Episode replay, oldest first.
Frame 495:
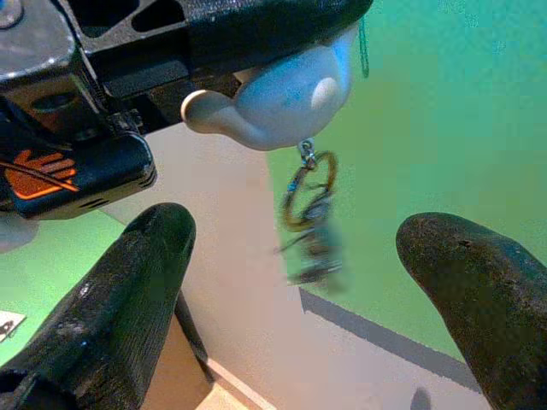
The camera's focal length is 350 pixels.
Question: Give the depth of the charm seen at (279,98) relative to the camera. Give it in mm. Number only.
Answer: 87

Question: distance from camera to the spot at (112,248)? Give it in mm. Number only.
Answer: 77

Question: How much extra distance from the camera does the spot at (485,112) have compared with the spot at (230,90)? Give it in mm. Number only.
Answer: 81

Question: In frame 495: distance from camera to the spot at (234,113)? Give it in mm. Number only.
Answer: 93

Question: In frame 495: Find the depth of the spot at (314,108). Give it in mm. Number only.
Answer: 92

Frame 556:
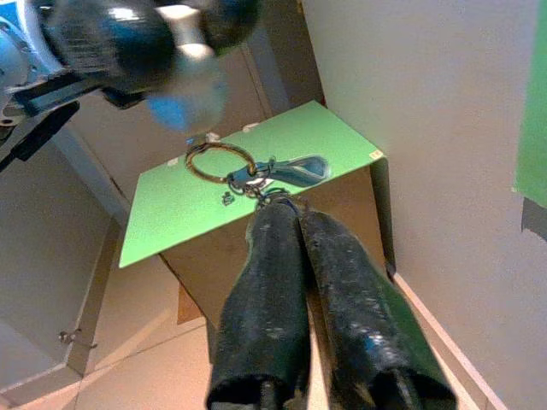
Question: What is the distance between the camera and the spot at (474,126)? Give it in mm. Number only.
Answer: 417

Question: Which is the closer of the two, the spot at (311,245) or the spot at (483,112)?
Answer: spot at (311,245)

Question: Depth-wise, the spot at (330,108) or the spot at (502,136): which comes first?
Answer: spot at (502,136)

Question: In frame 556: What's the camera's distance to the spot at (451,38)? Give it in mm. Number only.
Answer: 400

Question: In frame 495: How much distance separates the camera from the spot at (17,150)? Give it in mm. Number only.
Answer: 70

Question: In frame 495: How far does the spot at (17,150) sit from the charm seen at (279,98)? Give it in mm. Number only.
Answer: 58

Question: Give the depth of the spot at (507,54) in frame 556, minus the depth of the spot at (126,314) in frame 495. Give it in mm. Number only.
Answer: 264

